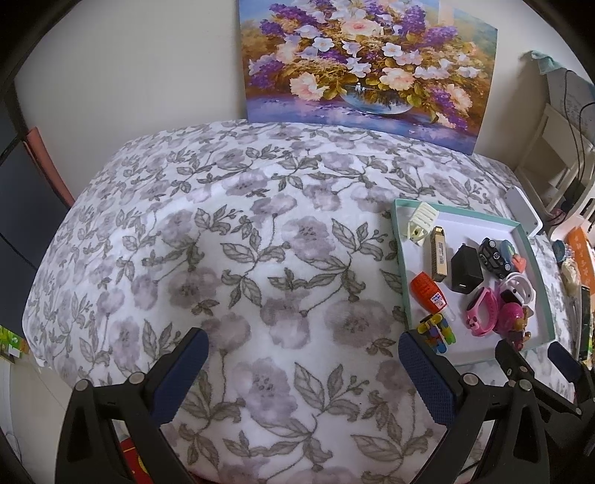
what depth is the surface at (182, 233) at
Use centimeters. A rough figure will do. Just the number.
31
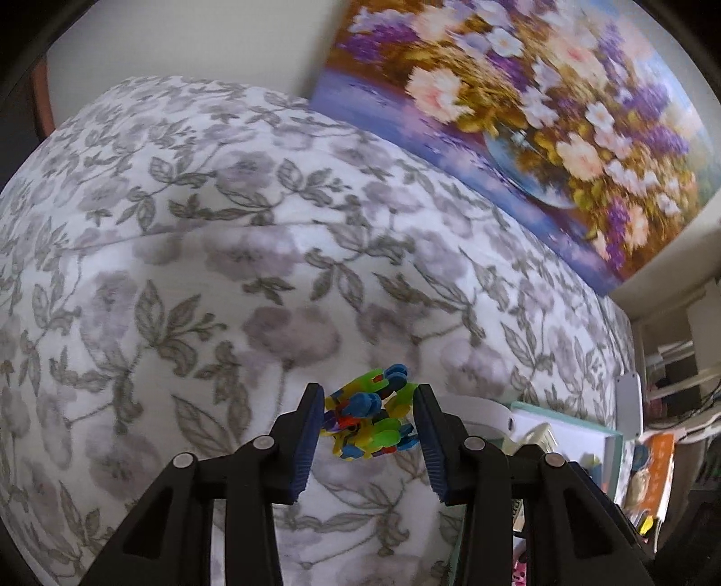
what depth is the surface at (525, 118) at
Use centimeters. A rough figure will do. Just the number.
23
